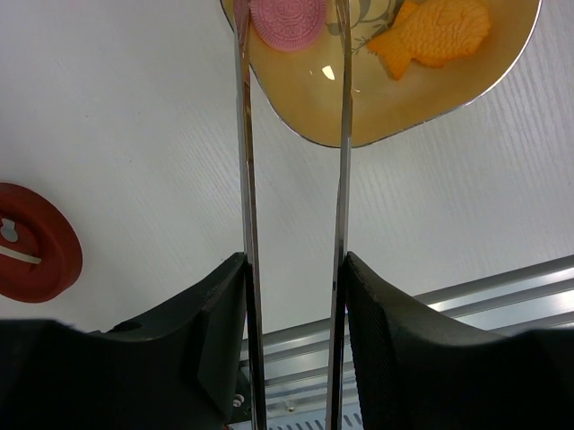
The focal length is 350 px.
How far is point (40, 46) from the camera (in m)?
0.247
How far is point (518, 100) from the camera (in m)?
0.210
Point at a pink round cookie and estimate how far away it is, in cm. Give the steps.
Pixel: (290, 24)
Opposite edges: (254, 25), (324, 25)
Span in pixels = 324 - 254 = 70 px
True span: about 4.1 cm
Depth = focal length * true span / span in pixels = 350 * 4.1 / 70 = 20.5 cm
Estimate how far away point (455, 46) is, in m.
0.189
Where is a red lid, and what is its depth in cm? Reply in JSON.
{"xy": [40, 251], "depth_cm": 30.7}
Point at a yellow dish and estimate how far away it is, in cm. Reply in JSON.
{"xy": [300, 82], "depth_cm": 21.6}
